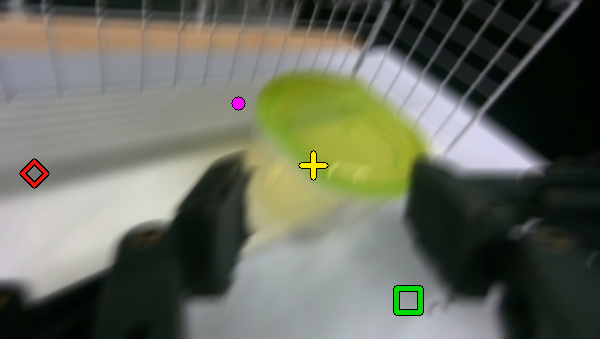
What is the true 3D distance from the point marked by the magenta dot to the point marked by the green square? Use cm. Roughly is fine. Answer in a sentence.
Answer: The point marked by the green square lies at a distance from the point marked by the magenta dot of about 20cm.
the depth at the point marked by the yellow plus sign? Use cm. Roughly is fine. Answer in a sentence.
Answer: The point marked by the yellow plus sign has a depth from the camera of 13cm.
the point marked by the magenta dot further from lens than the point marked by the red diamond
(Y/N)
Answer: Y
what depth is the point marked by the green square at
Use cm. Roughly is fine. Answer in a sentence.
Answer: The camera sees the point marked by the green square at a depth of 20cm.
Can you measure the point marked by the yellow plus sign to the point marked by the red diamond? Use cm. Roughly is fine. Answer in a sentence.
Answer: The point marked by the red diamond lies at a distance from the point marked by the yellow plus sign of about 14cm.
